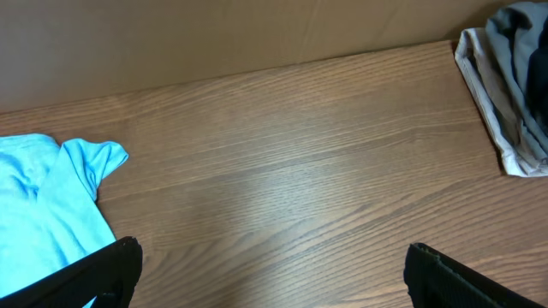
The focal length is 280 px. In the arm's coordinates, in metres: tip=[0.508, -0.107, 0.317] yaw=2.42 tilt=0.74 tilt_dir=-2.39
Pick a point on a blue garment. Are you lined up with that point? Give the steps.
Blue garment: pixel (54, 227)
Going straight down, the gripper lands at: (252, 238)
Error right in the image ≈ -0.263 m
Error up in the image ≈ 0.011 m
Image right, in the arm's axes = (cos(yaw), sin(yaw)) = (cos(2.42), sin(2.42)) = (-0.751, 0.661)
Image up, in the arm's axes = (-sin(yaw), cos(yaw)) = (-0.661, -0.751)
Move = error right × image right + error up × image up = -0.263 × (-0.751, 0.661) + 0.011 × (-0.661, -0.751) = (0.190, -0.182) m
Target = tip + move = (0.508, -0.107) + (0.190, -0.182) = (0.698, -0.289) m
Length of the move = √(0.190² + (-0.182)²) = 0.263 m
Lined up (within 0.02 m)? 0.263 ≥ 0.02, so no
